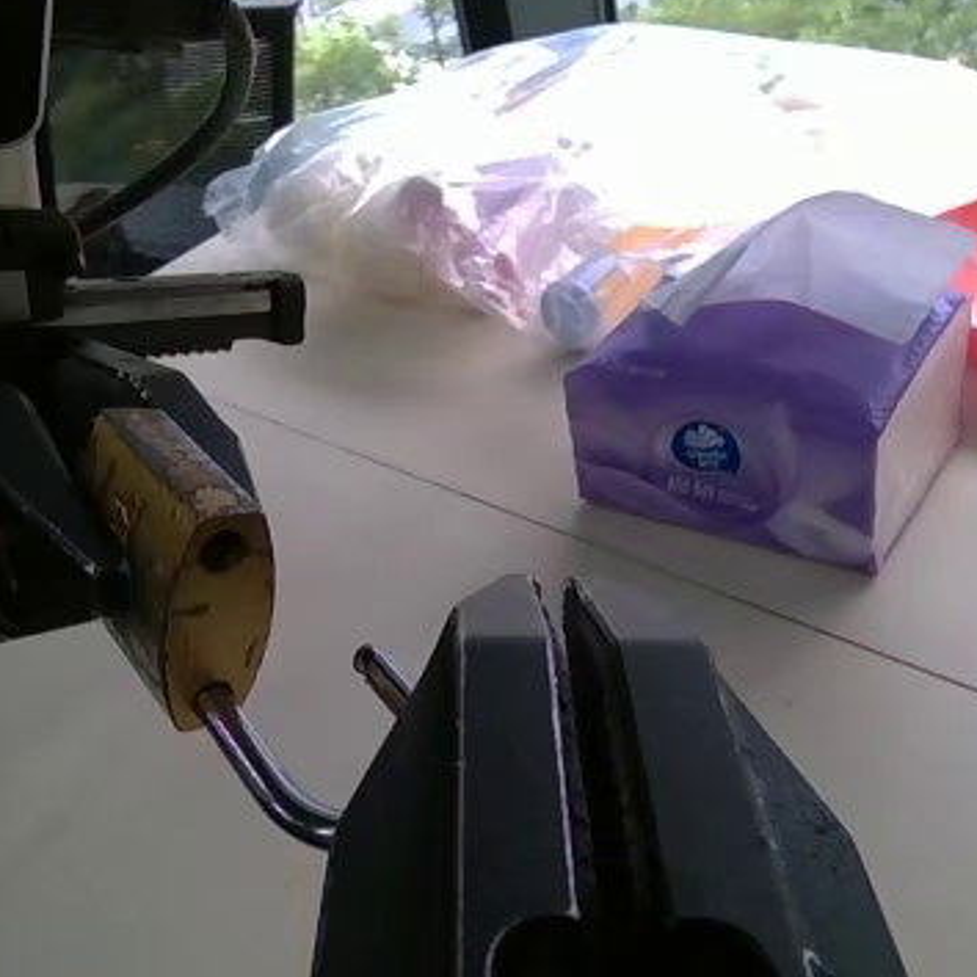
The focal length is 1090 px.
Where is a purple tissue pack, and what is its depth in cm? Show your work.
Pixel: (757, 420)
Opposite edges: (575, 445), (958, 429)
Apparent span = sqrt((958 - 575)**2 + (445 - 429)**2) = 383 px
True span ~ 14.3 cm
Depth = focal length * true span / apparent span = 1090 * 14.3 / 383 = 40.7 cm
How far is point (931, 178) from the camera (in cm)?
51.4
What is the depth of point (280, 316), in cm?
19.7
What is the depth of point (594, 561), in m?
0.410
